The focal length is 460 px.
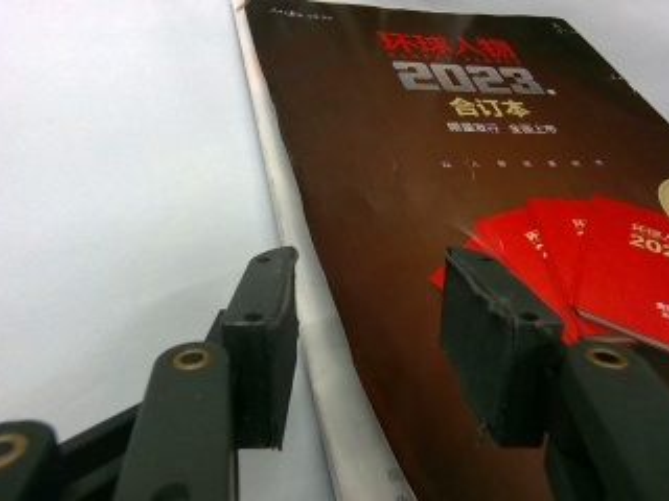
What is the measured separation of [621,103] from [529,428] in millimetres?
231

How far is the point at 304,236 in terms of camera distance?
14.7 centimetres

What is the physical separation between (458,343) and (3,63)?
0.201 metres

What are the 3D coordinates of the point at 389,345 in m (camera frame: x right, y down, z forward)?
(0.016, 0.027, 0.128)

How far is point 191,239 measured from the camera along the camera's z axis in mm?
143

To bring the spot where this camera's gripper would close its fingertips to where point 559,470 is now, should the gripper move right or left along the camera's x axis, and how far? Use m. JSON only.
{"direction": "right", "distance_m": 0.024}

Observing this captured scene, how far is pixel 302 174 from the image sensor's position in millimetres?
163

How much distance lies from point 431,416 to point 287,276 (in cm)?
5.9

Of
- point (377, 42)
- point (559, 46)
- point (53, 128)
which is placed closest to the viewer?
point (53, 128)

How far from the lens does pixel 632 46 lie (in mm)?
298

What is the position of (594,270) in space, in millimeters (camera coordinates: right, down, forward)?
(93, 7, 161)

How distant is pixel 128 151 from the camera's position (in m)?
0.160

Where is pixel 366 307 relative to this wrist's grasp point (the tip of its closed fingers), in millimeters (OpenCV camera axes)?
(0, 9, 21)

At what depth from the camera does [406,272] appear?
145mm

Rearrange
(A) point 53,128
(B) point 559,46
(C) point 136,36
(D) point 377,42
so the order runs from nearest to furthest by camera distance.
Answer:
1. (A) point 53,128
2. (C) point 136,36
3. (D) point 377,42
4. (B) point 559,46

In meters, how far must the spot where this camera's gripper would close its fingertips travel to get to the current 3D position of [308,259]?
0.034

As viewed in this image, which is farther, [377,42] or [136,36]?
[377,42]

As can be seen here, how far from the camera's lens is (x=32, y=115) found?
163 millimetres

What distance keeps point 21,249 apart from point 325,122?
0.114 m

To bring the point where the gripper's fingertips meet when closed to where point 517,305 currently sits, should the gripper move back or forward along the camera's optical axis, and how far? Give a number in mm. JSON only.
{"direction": "back", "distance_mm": 38}

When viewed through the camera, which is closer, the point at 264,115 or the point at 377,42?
the point at 264,115

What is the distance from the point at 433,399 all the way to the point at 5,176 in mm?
149

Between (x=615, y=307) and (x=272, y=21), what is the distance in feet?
0.641

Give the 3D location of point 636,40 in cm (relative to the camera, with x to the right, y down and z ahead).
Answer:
(20.6, -14.3, 30.7)

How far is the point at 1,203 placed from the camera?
138 millimetres

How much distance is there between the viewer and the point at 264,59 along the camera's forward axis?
0.661ft

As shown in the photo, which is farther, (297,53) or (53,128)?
(297,53)
